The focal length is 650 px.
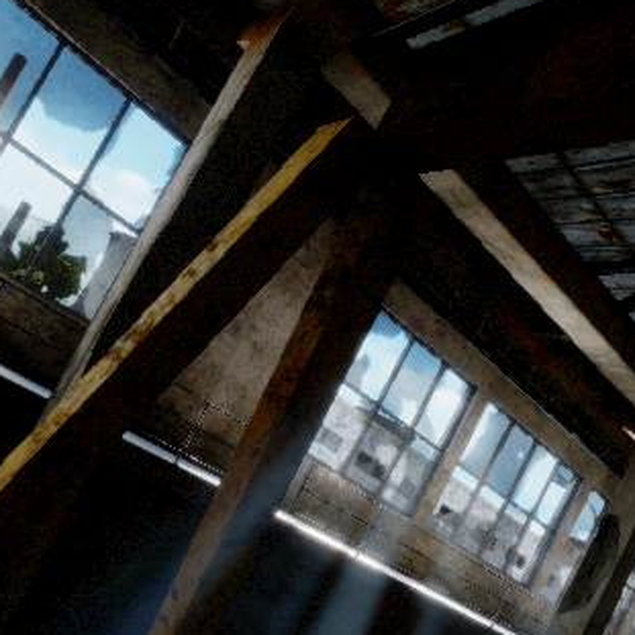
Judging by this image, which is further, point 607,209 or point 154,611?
point 607,209

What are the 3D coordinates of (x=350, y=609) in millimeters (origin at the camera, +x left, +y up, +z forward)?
(-553, -4955, 10696)

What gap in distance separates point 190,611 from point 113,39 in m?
6.44

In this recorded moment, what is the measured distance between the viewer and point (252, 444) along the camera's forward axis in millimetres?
4336

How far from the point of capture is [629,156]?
844 centimetres

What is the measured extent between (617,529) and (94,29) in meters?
9.51

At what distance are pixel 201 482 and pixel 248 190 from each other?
269 cm

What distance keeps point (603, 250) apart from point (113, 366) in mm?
8537

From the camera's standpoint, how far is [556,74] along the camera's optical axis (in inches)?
139

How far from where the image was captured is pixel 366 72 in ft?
20.0

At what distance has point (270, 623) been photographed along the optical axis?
9.72 meters

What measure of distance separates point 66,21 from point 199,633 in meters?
6.60

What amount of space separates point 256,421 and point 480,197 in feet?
12.5

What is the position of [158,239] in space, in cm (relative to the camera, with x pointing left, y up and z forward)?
(125, 59, 508)

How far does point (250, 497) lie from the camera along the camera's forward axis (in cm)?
425

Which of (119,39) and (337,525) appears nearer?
(119,39)

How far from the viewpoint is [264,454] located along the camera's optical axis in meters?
4.22

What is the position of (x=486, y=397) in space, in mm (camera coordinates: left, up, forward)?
(-2958, -1485, 12184)

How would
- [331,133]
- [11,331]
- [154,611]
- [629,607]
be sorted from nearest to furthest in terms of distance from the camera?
[331,133]
[11,331]
[154,611]
[629,607]

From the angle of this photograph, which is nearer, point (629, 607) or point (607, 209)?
point (607, 209)

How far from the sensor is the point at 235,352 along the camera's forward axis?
9011 millimetres

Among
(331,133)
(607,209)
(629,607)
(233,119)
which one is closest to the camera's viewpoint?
(331,133)

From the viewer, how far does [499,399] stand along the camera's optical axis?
1238 centimetres
